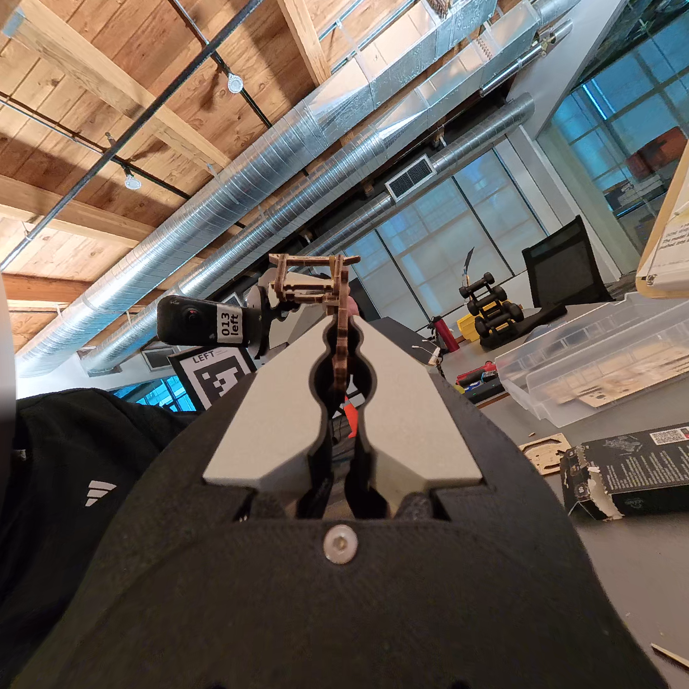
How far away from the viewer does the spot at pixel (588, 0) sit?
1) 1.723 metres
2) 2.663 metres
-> 2
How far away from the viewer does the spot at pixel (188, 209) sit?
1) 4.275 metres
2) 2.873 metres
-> 2
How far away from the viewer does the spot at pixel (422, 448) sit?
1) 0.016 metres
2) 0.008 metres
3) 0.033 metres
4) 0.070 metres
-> 4
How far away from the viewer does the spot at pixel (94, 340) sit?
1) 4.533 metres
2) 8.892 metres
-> 1
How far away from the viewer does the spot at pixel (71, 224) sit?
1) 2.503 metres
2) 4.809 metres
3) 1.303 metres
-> 1
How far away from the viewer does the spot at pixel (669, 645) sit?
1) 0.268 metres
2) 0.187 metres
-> 2
